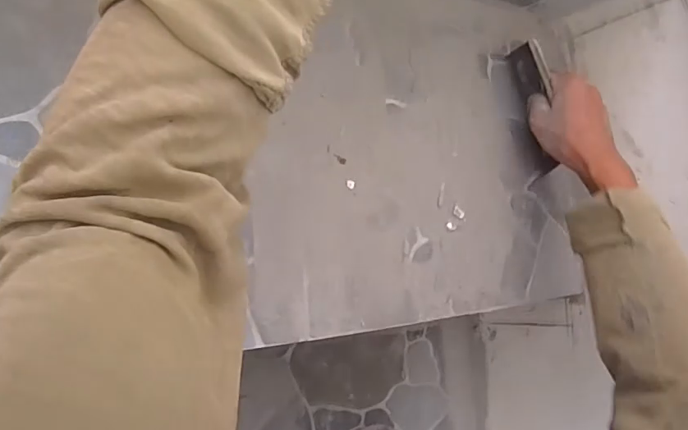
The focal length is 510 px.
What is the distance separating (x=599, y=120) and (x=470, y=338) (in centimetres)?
42.7

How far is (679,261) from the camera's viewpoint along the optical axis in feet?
1.078

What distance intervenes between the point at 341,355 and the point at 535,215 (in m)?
0.307

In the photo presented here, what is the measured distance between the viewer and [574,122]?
1.356 feet

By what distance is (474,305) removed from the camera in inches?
18.93

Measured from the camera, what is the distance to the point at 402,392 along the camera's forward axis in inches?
27.09

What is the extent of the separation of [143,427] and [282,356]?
517mm

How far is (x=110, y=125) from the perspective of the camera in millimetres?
157

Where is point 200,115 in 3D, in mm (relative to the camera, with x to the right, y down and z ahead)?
(-51, -36, 174)

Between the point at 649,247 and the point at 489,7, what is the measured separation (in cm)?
34.4

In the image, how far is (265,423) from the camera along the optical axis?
1.954 ft

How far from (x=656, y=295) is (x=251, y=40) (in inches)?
13.26

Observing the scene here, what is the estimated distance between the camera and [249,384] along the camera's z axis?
60.6 centimetres

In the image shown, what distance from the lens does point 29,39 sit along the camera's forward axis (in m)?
0.296

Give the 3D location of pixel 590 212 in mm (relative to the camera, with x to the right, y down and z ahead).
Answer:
(208, -6, 397)

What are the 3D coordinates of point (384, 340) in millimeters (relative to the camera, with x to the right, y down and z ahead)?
(57, 173, 686)

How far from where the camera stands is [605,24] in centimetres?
50.7
